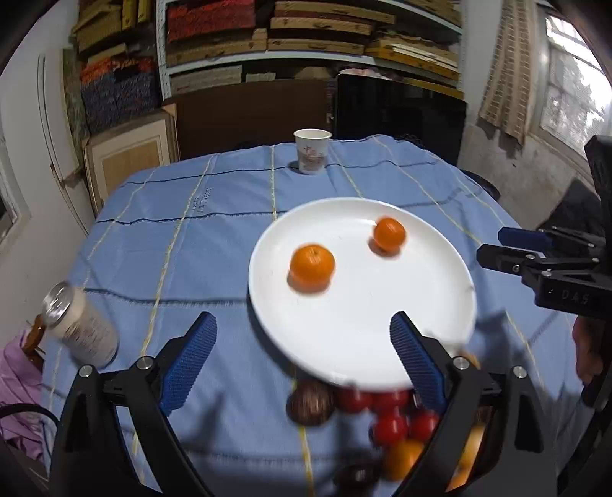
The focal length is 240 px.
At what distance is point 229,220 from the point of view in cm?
35.1

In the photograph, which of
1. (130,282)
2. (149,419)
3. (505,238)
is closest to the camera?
(149,419)

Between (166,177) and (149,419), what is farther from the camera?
(166,177)

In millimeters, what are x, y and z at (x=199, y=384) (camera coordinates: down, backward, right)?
(123, -179, -96)

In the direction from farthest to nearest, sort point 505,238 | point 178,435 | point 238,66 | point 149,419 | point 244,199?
point 238,66 → point 244,199 → point 505,238 → point 178,435 → point 149,419

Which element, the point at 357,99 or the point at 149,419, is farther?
the point at 357,99

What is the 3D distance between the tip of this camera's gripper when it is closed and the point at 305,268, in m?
0.10

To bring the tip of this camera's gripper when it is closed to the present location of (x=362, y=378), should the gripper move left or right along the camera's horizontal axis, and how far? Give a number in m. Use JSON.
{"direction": "right", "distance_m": 0.048}

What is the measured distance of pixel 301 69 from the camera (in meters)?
1.04

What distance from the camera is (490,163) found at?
1161mm

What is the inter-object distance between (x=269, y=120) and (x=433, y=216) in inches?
42.22

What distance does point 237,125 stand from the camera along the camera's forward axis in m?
1.10

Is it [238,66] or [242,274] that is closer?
[242,274]

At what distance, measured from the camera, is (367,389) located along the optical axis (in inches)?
6.35

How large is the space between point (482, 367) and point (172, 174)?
0.68 m

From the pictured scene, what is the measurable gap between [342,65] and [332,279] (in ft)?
4.53

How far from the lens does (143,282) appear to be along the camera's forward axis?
0.26 metres

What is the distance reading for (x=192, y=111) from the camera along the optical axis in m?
0.98

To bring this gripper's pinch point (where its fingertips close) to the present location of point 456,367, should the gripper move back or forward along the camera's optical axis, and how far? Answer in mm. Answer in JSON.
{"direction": "back", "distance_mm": 68}

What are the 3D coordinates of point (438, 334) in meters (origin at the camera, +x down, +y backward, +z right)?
(0.087, -0.207, 0.143)

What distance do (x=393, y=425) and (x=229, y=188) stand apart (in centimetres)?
44.1

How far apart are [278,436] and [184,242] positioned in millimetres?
279

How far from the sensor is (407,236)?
309 millimetres

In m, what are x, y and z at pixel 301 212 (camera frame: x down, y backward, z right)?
(-0.053, -0.308, -0.001)

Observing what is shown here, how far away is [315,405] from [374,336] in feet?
0.30

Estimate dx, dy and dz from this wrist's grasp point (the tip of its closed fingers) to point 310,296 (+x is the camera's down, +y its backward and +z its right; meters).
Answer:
(0.013, -0.116, 0.008)

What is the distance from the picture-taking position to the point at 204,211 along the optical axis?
0.37 meters
